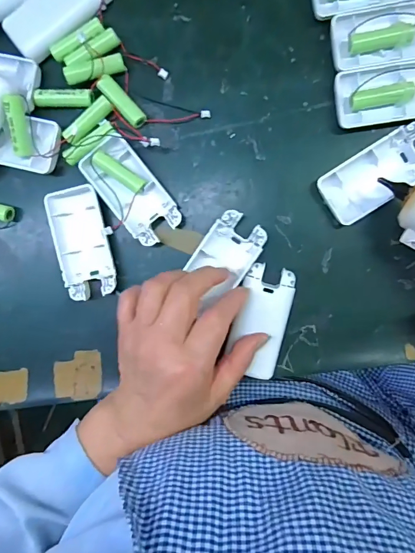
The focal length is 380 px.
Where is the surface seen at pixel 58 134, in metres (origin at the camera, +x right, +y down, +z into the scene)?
(-0.127, -0.123, 0.334)

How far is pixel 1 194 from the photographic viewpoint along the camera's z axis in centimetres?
35.5

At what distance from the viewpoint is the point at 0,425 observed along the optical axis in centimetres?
98.0

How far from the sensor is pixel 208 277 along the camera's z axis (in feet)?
0.92

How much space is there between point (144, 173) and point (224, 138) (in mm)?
75

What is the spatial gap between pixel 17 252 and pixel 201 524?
27.4 cm

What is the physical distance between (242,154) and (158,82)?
96 mm

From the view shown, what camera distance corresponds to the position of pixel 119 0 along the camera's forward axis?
0.33 meters

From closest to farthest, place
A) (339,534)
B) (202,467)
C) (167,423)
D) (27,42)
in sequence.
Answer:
1. (339,534)
2. (202,467)
3. (167,423)
4. (27,42)

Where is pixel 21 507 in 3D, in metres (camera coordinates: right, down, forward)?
(-0.128, 0.160, 0.281)

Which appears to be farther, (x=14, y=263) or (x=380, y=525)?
(x=14, y=263)

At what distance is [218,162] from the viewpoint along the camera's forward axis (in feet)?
1.08

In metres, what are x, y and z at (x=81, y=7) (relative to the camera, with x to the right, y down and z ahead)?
(-0.105, -0.226, 0.321)

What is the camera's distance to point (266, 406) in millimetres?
324

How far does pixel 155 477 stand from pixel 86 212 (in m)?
0.23

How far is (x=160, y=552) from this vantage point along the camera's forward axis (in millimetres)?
186

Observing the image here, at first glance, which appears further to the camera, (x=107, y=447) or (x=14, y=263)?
(x=14, y=263)

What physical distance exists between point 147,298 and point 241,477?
0.13 m

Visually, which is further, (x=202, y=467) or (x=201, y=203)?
(x=201, y=203)

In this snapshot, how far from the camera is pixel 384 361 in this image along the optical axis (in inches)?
12.68

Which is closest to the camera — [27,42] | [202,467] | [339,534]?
[339,534]

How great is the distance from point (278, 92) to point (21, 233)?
10.21 inches

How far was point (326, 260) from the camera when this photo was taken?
0.32m
